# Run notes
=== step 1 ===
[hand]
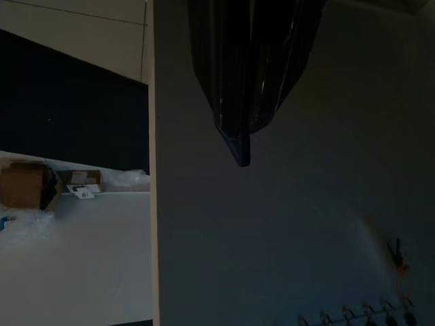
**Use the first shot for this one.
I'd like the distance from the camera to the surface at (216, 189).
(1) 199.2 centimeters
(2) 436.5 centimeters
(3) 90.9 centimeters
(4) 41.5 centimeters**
4

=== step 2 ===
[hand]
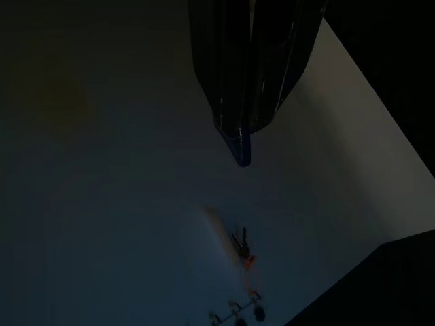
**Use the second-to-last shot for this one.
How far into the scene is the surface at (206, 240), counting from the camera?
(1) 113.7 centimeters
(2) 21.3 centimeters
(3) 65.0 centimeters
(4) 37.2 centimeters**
4

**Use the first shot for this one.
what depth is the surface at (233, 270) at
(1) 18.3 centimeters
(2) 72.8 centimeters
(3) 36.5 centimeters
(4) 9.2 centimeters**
3

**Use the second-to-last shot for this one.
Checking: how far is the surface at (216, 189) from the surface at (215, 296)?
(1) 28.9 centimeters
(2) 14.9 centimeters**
2

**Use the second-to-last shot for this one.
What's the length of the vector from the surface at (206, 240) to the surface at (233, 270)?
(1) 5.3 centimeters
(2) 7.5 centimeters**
1

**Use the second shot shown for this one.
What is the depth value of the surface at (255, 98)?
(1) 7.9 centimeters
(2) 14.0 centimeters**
1

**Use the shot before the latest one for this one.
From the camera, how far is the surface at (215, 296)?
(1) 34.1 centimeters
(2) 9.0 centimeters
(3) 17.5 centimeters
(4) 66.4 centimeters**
1

